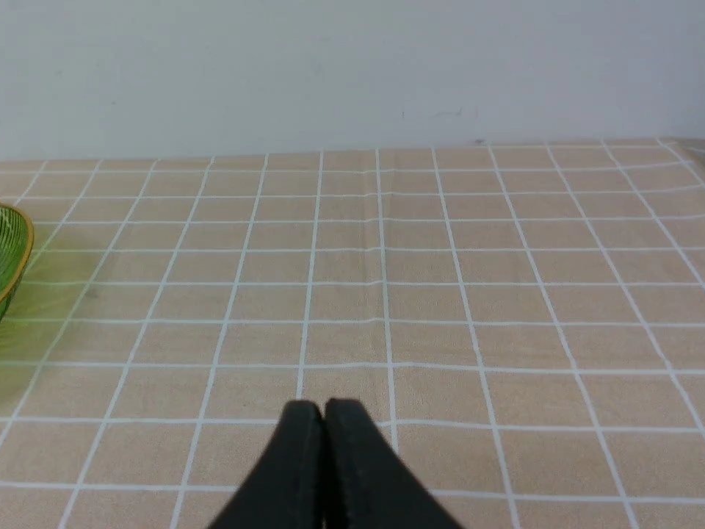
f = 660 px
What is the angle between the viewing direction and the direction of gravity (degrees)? 57
